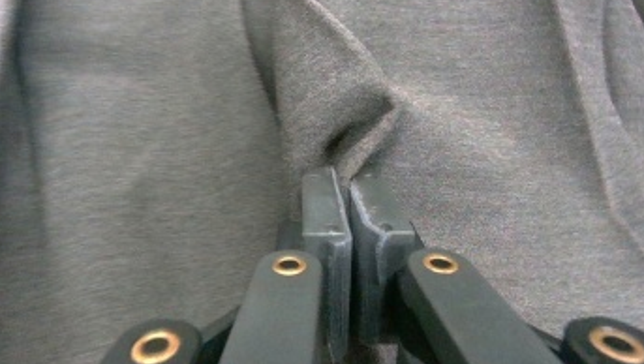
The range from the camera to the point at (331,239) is 3.2 inches.
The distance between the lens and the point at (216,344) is 2.5 inches.
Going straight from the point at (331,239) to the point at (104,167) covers 4.3 inches.
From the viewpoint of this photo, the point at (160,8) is 6.9 inches away.
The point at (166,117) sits 6.4 inches from the camera.
